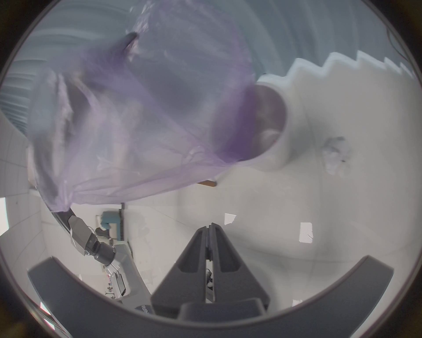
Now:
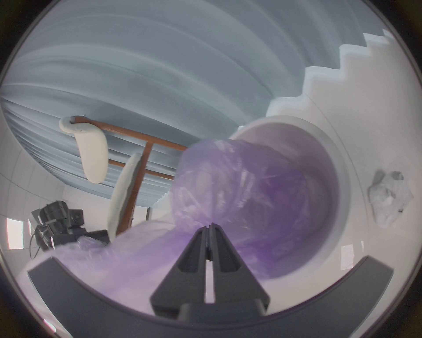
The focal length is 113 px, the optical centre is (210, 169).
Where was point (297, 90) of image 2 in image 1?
[283, 72]
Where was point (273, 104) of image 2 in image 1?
[263, 78]
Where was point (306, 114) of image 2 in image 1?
[286, 90]
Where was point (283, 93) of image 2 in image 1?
[273, 71]
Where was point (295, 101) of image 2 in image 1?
[280, 80]
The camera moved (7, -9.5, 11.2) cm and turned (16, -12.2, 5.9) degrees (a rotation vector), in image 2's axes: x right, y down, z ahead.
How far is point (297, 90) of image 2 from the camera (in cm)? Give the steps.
Same point in image 1: (283, 72)
Lens distortion: too large to triangulate
Depth ≈ 28.7 cm
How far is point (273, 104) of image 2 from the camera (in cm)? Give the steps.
Same point in image 1: (263, 78)
Lens distortion: too large to triangulate
Depth ≈ 38.3 cm
